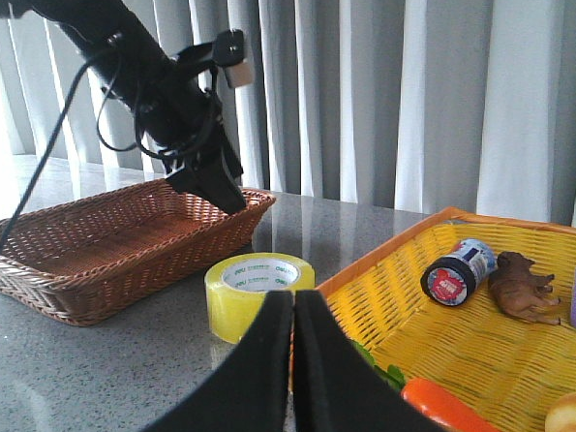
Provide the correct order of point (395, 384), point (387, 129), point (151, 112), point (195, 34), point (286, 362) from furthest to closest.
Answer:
point (195, 34)
point (387, 129)
point (151, 112)
point (395, 384)
point (286, 362)

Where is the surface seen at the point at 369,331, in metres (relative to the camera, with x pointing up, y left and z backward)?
(-0.102, -0.072, -0.422)

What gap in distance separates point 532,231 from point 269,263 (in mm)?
302

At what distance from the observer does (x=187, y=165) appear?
419 millimetres

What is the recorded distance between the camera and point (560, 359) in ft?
1.333

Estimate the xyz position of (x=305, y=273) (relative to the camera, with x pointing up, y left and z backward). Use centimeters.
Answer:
(-6.0, -1.8, -49.7)

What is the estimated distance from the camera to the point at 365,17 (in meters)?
0.792

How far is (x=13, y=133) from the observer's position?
1424 millimetres

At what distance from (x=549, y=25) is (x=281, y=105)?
0.477 m

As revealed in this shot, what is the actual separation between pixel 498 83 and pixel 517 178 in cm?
14.3

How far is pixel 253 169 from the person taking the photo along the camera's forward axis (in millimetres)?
1026

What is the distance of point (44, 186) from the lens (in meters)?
1.049

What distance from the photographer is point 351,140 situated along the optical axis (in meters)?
0.855

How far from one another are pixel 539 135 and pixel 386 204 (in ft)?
0.935

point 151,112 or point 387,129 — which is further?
point 387,129

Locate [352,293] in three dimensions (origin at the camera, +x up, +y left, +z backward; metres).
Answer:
(-0.067, -0.056, -0.414)

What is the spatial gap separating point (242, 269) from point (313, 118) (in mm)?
457

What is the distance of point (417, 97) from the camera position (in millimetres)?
760

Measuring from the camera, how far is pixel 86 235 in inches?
27.07

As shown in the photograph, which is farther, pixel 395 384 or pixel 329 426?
pixel 395 384

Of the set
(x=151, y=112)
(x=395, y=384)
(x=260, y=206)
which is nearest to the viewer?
(x=395, y=384)

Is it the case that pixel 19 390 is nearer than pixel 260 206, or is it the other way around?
pixel 19 390

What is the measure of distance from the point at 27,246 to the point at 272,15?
0.572m
